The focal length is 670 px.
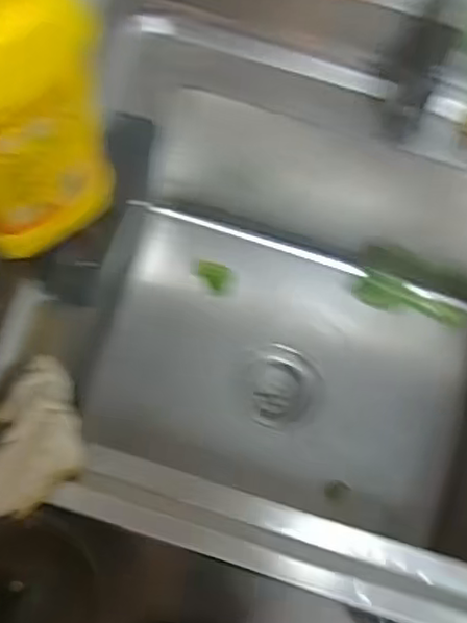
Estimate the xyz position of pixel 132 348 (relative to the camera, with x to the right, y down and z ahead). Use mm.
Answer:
(-137, 53, 902)

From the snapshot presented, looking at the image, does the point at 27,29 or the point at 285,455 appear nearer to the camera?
the point at 27,29

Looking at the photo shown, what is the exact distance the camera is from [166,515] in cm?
63.5

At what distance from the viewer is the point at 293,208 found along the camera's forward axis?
1.007 meters

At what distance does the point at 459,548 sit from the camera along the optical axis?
0.847 m

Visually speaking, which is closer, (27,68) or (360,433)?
(27,68)

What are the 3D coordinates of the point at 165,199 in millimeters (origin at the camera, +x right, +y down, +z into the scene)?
(-100, -147, 984)

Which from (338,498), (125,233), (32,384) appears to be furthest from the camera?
(125,233)

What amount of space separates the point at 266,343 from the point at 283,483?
0.667 ft

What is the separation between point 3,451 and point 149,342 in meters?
0.371

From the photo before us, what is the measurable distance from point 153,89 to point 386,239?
14.71 inches

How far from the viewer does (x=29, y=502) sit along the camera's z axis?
1.876 feet

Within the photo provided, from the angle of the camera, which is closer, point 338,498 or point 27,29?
point 27,29

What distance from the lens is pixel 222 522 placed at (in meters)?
0.641

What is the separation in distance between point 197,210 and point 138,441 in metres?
0.357

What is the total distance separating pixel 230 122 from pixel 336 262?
0.244 metres

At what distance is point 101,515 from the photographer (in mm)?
617

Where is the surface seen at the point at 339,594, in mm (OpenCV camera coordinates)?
(100, 268, 615)

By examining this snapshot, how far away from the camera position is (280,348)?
37.82 inches

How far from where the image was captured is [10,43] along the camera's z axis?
468 millimetres

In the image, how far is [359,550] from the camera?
628 mm

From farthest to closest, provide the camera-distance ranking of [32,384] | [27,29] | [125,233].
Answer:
[125,233]
[32,384]
[27,29]

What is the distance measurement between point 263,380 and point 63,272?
36.7 cm
